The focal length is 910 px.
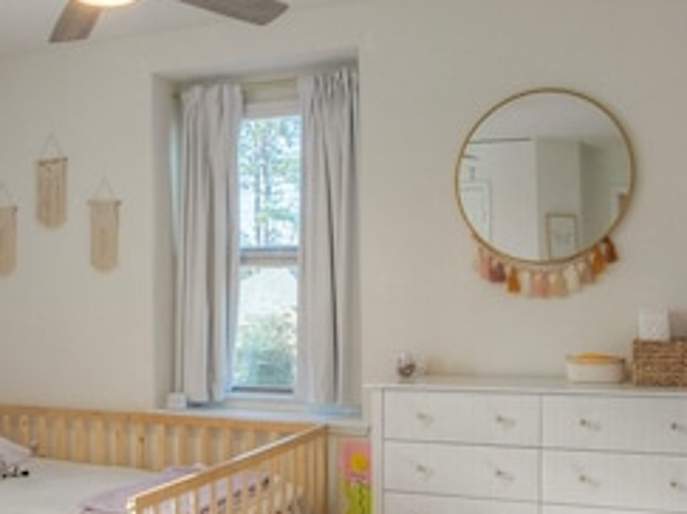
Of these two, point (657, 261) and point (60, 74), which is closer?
point (657, 261)

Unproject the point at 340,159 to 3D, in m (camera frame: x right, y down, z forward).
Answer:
(-0.03, -0.45, 4.26)

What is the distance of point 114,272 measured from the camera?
4.50 metres

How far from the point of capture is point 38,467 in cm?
424

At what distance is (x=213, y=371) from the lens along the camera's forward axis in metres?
4.45

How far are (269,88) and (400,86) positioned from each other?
0.76 metres

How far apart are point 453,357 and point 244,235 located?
4.06 ft

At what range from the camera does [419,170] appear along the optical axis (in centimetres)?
400

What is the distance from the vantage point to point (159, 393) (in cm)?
445

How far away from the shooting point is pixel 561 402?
336 centimetres

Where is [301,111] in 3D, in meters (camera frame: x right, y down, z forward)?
(-0.22, -0.70, 4.39)

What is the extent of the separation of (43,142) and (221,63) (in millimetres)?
1105

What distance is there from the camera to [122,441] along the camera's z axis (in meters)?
4.42

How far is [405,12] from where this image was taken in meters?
4.01

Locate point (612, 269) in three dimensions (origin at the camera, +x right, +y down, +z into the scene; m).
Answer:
(1.04, 0.05, 3.76)

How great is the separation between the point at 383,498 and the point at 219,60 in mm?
2137

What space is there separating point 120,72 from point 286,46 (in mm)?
922

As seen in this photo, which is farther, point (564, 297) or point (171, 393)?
point (171, 393)

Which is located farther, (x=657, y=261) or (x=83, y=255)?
(x=83, y=255)

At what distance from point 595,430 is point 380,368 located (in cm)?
102

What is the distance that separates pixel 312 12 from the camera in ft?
13.5
